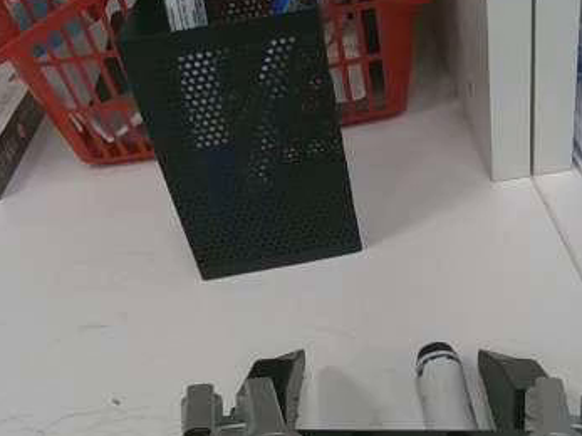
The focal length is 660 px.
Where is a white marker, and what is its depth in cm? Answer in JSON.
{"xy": [441, 381], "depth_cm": 21.1}
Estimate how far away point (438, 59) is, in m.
0.434
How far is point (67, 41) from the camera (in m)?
0.319
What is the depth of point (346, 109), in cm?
37.4
